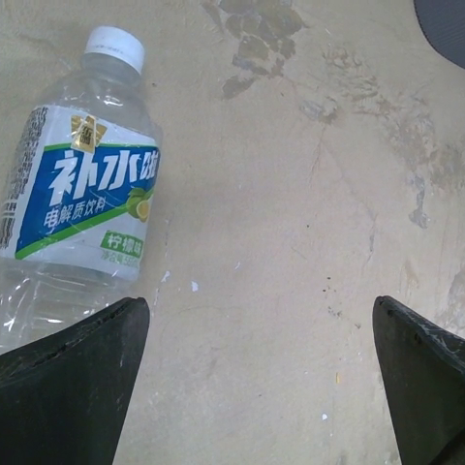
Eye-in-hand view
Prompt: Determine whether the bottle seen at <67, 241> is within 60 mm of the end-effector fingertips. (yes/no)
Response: No.

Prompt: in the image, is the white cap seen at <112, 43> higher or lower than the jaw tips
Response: Higher.

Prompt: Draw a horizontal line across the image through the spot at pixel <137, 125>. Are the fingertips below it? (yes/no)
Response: Yes.

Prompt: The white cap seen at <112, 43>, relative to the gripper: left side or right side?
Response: Left.

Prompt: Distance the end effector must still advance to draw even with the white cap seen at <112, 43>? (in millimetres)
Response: 141 mm.

